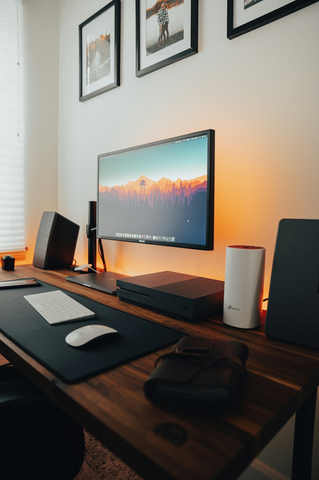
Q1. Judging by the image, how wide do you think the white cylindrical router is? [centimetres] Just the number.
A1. 8.5

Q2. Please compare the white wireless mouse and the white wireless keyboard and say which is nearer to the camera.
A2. white wireless mouse

